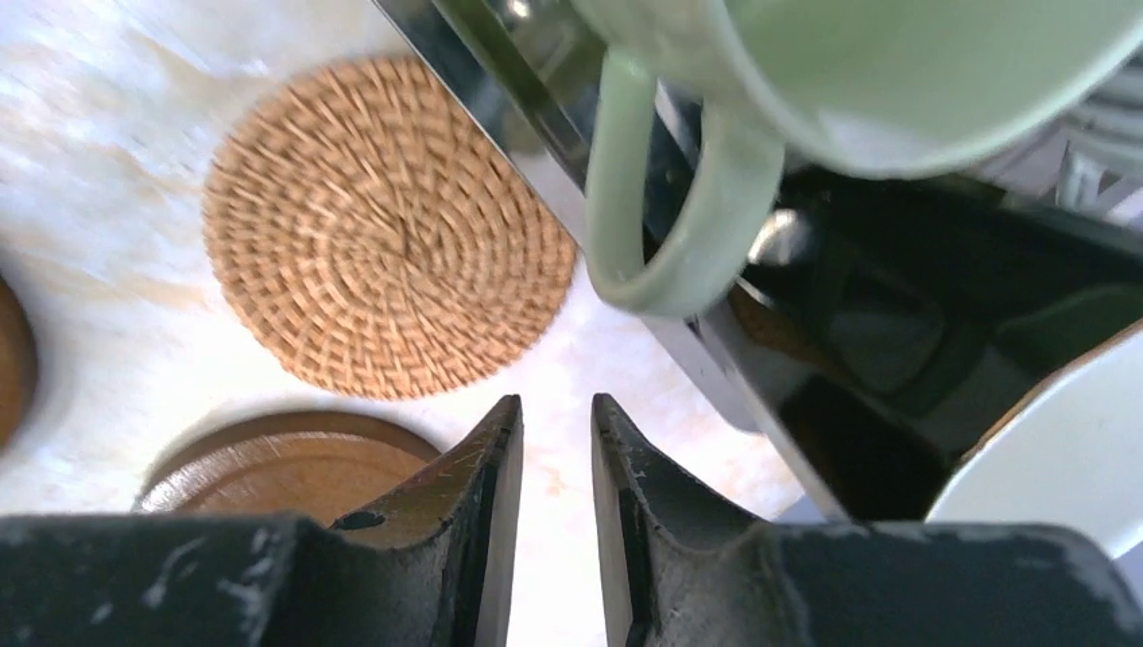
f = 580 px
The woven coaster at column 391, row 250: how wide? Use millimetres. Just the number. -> 86
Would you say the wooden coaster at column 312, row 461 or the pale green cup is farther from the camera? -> wooden coaster
